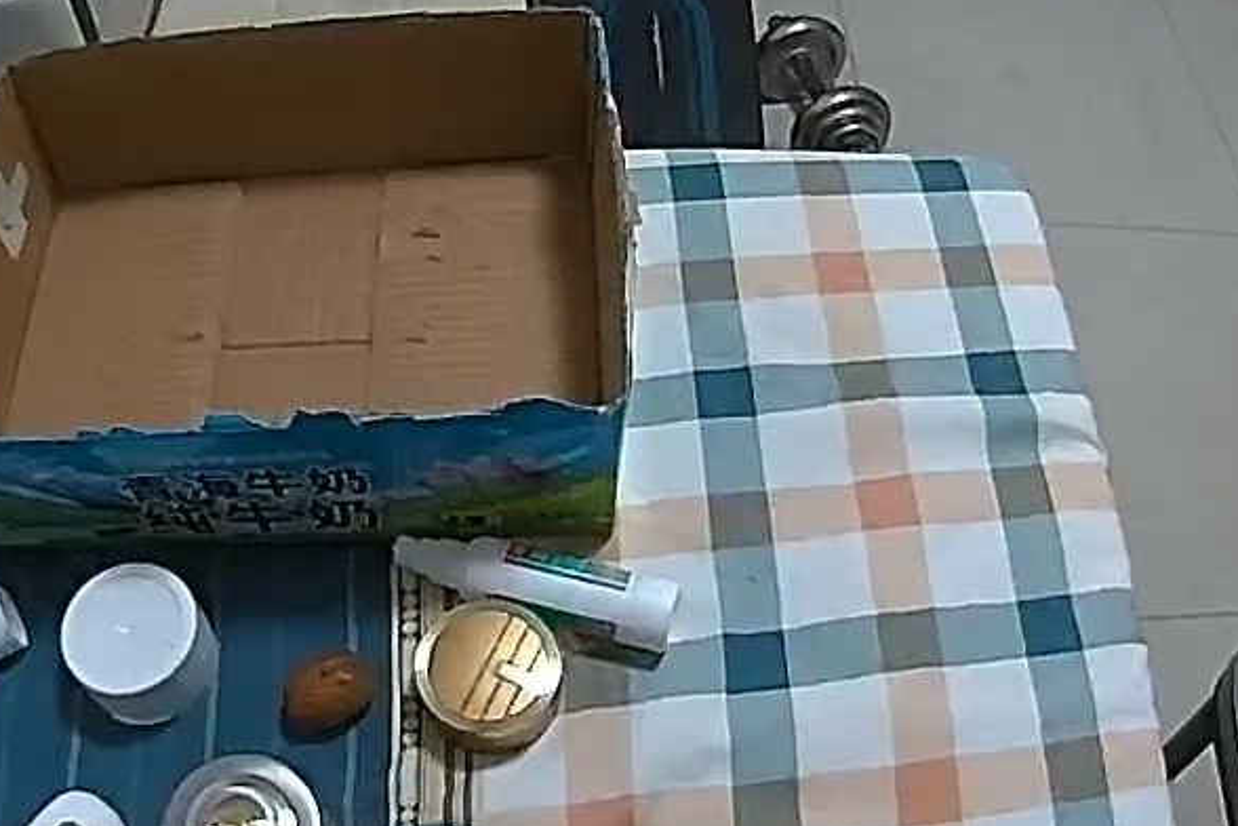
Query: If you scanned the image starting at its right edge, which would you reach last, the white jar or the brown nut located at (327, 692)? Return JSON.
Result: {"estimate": "the white jar"}
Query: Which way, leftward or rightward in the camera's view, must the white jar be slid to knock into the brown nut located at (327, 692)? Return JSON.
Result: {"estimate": "rightward"}
